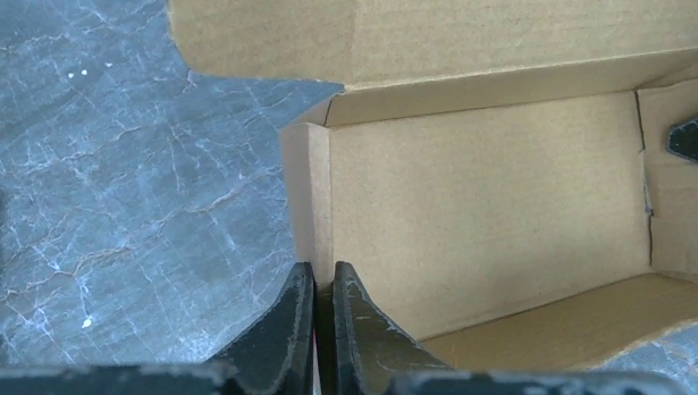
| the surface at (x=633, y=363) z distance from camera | 0.241 m |
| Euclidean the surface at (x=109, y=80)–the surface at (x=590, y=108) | 0.241 m |
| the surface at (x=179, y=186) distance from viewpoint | 0.250 m |
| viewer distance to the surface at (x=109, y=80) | 0.259 m |
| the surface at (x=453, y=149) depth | 0.202 m |
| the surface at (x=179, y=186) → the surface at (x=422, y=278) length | 0.133 m |
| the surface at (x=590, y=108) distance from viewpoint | 0.226 m |
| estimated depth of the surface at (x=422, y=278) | 0.198 m |
